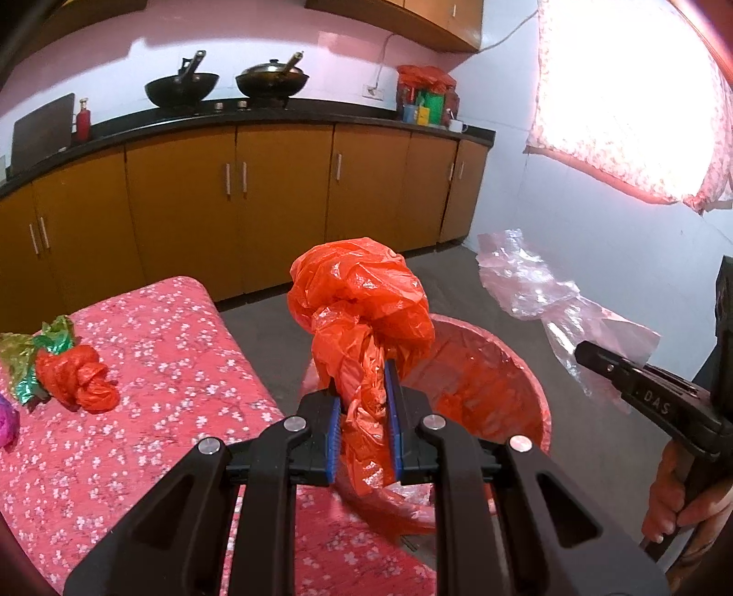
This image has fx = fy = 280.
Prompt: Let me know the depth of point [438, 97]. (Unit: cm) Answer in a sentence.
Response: The distance between the lens and point [438, 97] is 148.4 cm.

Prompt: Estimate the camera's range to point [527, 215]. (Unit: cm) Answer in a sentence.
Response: In this image, the depth of point [527, 215] is roughly 151.2 cm.

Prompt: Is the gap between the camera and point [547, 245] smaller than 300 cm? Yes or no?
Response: Yes.

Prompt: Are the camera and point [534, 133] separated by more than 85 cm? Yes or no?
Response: Yes.

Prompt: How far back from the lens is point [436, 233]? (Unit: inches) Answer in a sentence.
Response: From the viewpoint of this photo, point [436, 233] is 66.0 in away.

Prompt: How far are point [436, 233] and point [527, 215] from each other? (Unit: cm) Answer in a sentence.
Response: As the crow flies, point [436, 233] to point [527, 215] is 61.5 cm.

